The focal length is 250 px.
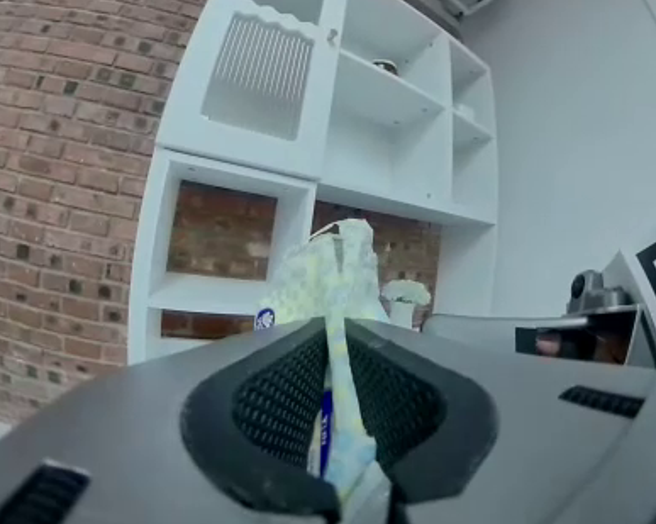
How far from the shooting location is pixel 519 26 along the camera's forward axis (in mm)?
785

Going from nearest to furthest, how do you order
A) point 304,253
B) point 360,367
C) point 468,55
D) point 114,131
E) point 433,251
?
point 360,367, point 304,253, point 114,131, point 468,55, point 433,251

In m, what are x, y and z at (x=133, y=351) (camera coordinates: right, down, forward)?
(-0.326, 0.169, 0.385)

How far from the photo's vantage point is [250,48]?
14.55 inches

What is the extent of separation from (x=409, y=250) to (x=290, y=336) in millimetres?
1027

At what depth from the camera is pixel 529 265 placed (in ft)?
3.143

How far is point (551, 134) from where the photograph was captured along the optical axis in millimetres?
804

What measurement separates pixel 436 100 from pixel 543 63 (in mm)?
850

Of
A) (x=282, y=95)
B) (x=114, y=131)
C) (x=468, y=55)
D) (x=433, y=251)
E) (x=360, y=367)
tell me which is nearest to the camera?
(x=360, y=367)

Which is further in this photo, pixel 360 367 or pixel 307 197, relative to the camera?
pixel 307 197

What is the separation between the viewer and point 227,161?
398mm

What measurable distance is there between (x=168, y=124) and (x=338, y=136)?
1.779 feet

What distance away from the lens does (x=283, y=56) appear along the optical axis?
1.315 feet

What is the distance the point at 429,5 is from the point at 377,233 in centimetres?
145.9

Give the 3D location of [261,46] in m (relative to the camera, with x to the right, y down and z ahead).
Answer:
(-0.136, -0.414, 0.379)

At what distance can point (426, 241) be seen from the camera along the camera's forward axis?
1.105 m

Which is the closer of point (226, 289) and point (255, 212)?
point (226, 289)

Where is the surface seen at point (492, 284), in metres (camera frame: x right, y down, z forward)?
(0.574, 0.100, 0.829)

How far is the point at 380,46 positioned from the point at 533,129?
2.649 ft

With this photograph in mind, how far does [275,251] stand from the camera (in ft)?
2.127

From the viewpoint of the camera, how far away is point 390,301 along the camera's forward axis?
75.5cm

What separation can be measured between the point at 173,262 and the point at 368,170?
26.46 inches

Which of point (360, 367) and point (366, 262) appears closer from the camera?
point (360, 367)
